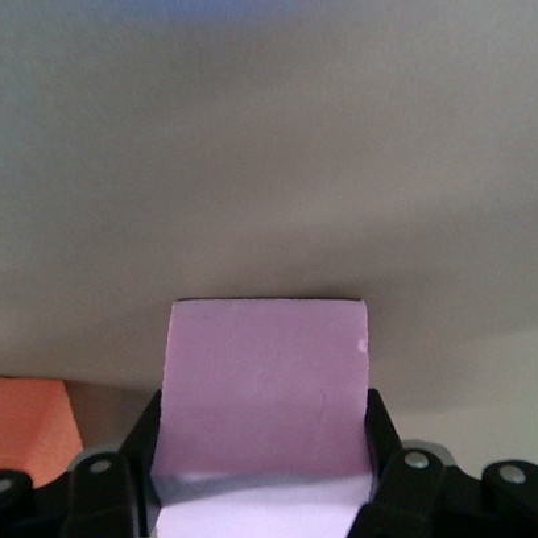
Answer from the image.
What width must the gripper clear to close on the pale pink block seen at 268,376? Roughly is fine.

6 cm

